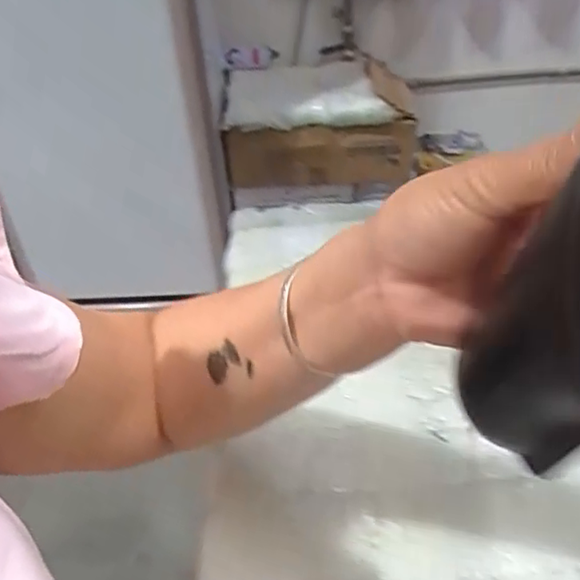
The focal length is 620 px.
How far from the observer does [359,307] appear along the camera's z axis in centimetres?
24.3

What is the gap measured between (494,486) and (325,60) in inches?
59.23

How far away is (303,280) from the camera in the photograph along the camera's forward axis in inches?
10.64

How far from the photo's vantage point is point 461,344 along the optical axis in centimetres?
23.5

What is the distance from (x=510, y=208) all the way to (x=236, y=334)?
15.3 cm

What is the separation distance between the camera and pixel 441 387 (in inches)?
18.08

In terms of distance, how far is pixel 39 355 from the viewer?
212 millimetres

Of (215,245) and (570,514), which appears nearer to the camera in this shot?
(570,514)

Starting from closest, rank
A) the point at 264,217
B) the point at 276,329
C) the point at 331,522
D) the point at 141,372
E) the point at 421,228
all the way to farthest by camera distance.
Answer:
the point at 421,228 → the point at 276,329 → the point at 141,372 → the point at 331,522 → the point at 264,217

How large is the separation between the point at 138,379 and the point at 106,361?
0.02 meters

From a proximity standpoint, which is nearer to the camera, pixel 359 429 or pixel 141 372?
pixel 141 372

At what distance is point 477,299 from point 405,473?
21.4 cm

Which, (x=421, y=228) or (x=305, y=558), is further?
(x=305, y=558)

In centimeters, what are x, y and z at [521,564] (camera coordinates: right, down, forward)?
(13.2, 15.7, 35.3)

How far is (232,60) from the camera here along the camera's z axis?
5.514 feet

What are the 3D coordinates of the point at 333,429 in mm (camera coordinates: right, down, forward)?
(31, 99, 437)

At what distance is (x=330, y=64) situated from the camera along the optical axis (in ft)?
5.49

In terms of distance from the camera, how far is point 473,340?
230 millimetres

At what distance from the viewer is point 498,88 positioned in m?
2.03

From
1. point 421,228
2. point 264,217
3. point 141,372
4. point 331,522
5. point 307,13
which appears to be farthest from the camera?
point 307,13

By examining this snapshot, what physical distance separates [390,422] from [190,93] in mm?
1144

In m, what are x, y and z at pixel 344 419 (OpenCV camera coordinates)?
(0.039, 0.093, 0.445)

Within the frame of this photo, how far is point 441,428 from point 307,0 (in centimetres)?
127.9
